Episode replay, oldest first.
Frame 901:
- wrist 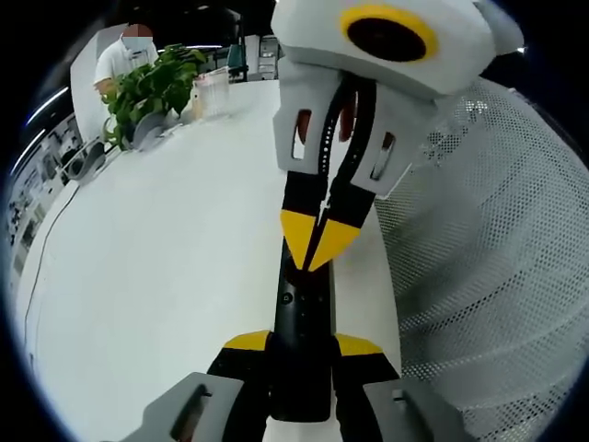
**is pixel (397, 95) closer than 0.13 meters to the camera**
Yep.

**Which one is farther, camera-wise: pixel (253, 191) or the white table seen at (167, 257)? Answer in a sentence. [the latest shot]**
My answer is pixel (253, 191).

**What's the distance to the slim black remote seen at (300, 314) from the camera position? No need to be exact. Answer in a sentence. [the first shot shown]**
That's 0.13 meters.

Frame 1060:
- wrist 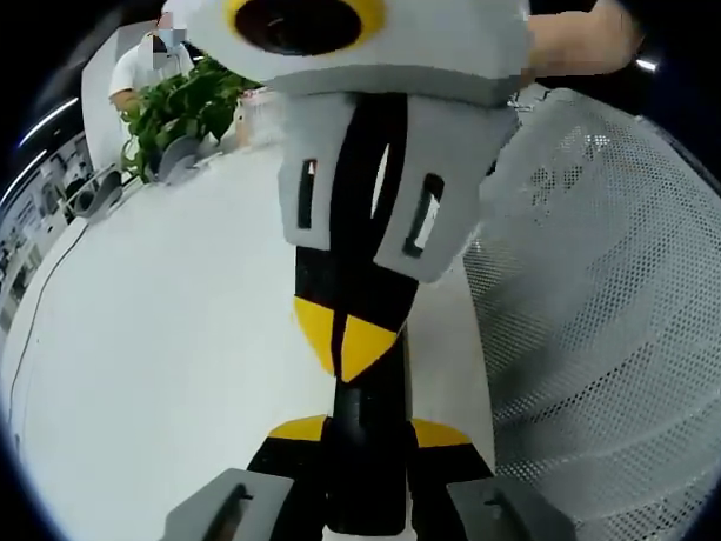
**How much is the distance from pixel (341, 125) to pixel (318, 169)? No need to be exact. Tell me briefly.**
Estimated: 0.02 meters.

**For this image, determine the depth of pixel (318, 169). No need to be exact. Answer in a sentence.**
I'd estimate 0.08 meters.

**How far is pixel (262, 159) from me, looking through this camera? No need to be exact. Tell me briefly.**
0.40 meters or so.

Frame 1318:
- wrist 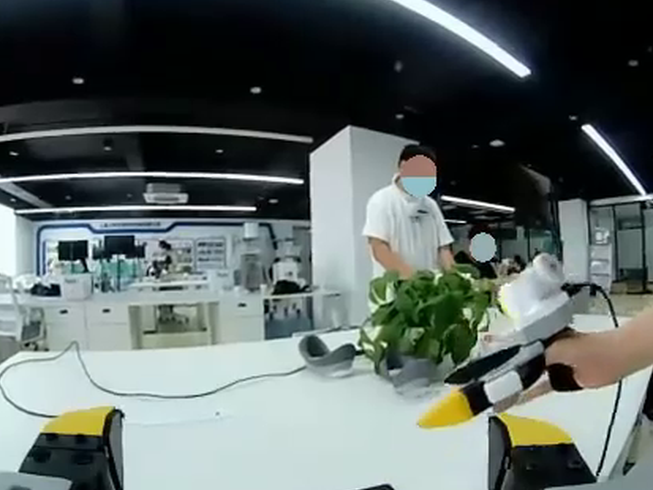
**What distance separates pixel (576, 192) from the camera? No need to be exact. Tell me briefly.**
4.62 meters, roughly.

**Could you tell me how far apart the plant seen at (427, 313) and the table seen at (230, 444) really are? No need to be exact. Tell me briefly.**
About 0.52 meters apart.

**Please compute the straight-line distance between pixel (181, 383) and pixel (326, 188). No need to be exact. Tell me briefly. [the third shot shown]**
~3.30 meters

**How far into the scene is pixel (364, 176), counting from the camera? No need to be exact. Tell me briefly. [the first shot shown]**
0.10 meters from the camera.

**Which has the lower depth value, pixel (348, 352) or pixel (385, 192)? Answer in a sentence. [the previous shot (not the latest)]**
I'd say pixel (385, 192).

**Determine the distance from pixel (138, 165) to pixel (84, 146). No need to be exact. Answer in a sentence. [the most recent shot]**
It comes to 0.97 meters.

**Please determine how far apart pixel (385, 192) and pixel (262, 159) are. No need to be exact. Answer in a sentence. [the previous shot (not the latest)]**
The distance is about 0.41 meters.

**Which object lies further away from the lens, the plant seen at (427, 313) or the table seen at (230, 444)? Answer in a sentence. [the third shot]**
The plant is farther.

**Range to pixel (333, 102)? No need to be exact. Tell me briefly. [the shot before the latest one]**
0.07 meters.

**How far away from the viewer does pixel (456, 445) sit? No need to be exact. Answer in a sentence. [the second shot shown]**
I'd estimate 0.07 meters.

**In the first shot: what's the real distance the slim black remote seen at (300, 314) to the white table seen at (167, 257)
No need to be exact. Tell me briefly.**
Looks like 0.14 meters.

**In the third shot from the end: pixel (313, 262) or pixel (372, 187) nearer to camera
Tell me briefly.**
Pixel (372, 187), it seems.

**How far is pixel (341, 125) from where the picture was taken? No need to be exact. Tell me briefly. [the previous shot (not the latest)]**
Maybe 0.07 meters.

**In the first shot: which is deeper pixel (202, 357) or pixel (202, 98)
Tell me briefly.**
Probably pixel (202, 98).

